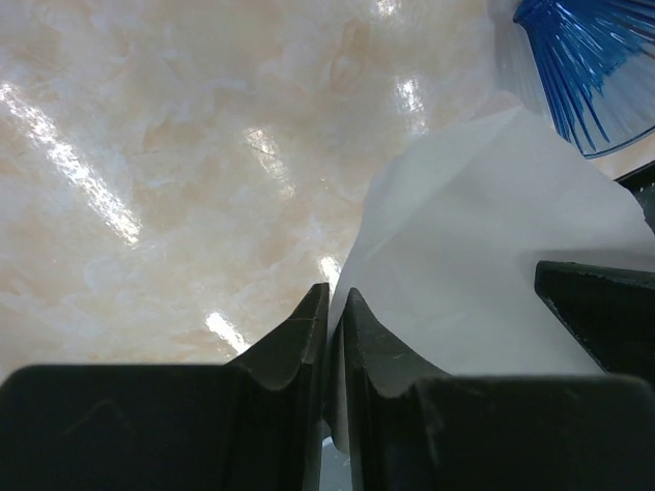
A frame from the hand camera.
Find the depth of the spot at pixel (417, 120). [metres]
0.243 metres
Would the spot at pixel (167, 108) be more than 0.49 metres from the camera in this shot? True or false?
False
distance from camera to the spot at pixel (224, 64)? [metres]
0.200 metres
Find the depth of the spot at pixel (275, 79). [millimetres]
210 millimetres
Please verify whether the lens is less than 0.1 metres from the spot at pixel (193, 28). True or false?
False
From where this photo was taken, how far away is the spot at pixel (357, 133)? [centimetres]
23.8 centimetres
